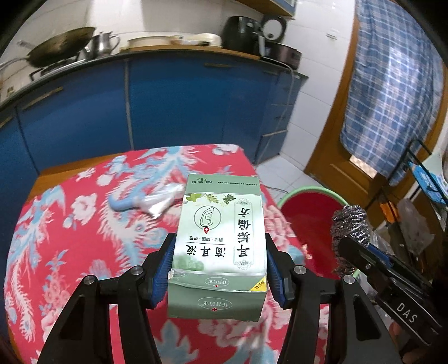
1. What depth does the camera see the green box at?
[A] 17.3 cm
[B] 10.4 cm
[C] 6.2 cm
[B] 10.4 cm
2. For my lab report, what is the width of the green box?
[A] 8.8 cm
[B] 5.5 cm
[B] 5.5 cm
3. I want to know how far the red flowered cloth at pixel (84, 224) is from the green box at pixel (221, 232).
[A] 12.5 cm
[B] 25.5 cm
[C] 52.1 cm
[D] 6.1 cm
[B] 25.5 cm
